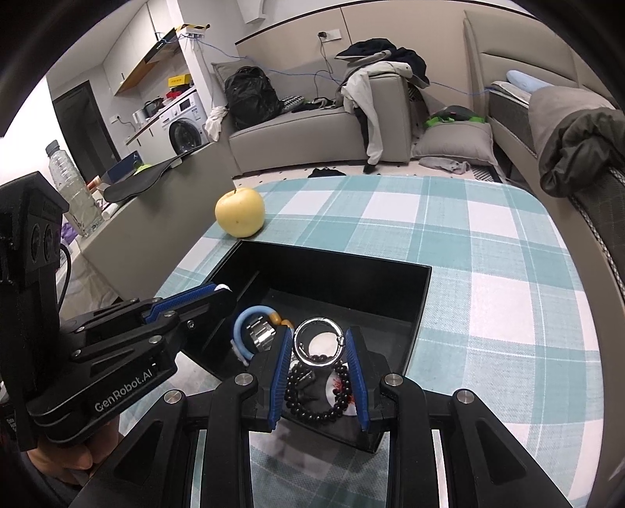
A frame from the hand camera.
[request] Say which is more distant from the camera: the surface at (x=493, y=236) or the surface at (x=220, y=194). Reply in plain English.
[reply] The farther one is the surface at (x=220, y=194).
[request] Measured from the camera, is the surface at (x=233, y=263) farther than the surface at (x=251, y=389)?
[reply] yes
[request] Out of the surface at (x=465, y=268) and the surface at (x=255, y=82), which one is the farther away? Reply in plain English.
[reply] The surface at (x=255, y=82) is deeper.
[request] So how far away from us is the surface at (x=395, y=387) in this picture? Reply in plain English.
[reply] I'd estimate 7.3 centimeters.
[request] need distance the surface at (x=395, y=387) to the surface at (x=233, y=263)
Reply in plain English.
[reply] Looks like 18.5 centimeters.
